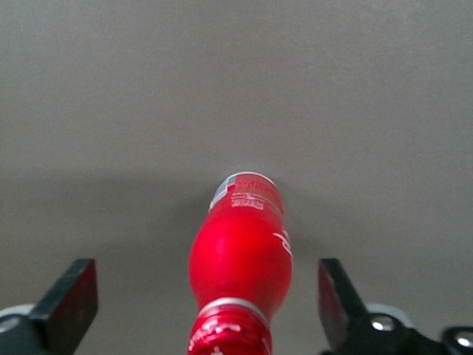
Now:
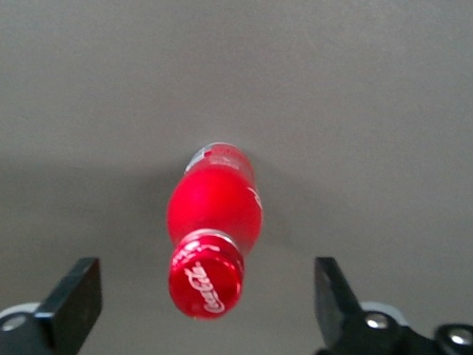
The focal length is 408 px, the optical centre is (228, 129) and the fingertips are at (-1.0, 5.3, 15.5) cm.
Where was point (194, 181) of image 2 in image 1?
[215, 229]
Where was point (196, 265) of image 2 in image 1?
[215, 350]
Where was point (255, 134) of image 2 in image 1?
[281, 158]
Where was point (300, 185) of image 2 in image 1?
[335, 208]
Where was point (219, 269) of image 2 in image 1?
[241, 352]
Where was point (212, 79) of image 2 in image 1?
[228, 105]
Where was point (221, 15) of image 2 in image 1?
[231, 36]
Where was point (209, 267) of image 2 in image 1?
[229, 351]
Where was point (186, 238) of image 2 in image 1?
[206, 310]
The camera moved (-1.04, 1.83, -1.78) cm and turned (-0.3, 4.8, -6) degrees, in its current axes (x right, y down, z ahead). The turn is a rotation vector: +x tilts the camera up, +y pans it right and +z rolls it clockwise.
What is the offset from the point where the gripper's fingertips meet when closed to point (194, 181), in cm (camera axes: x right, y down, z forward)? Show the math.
Match in image 1: (215, 229)
Lens distortion: small
Without the rotation = (215, 229) rotated by (0.3, -4.8, 6) degrees = (170, 224)
Disparity in y = 224 - 181 = 43 px
Pixels from centre = 224 - 129 = 95 px
Depth = (focal length * move down - pixels from centre * move ahead) / disparity = (408 * 1.83 - 95 * (-1.78)) / 43 = (746.64 - (-169.1)) / 43 = 915.74 / 43 = 21.3 cm
Right of the camera = (x - centre x) * depth / focal length = (194 - 228) * 21.3 / 408 = -1.8 cm
Down from the camera = (y - centre y) * depth / focal length = (181 - 129) * 21.3 / 408 = 2.7 cm
Offset = (right, down, depth) - fingertips = (-1.8, 2.7, 21.3) - (-1.0, 5.3, 15.5) = (-0.8, -2.6, 5.8) cm
Would the fingertips close on that exact spot? no
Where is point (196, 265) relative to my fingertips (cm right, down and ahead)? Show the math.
Match in image 1: (215, 350)
Lens distortion: small
Without the rotation = (215, 350) rotated by (0.3, -4.8, 6) degrees = (158, 345)
Disparity in y = 345 - 265 = 80 px
Pixels from centre = 345 - 129 = 216 px
Depth = (focal length * move down - pixels from centre * move ahead) / disparity = (408 * 1.83 - 216 * (-1.78)) / 80 = (746.64 - (-384.48)) / 80 = 1131.12 / 80 = 14.1 cm
Right of the camera = (x - centre x) * depth / focal length = (196 - 228) * 14.1 / 408 = -1.1 cm
Down from the camera = (y - centre y) * depth / focal length = (265 - 129) * 14.1 / 408 = 4.7 cm
Offset = (right, down, depth) - fingertips = (-1.1, 4.7, 14.1) - (-1.0, 5.3, 15.5) = (-0.1, -0.6, -1.4) cm
Would the fingertips close on that exact spot? yes
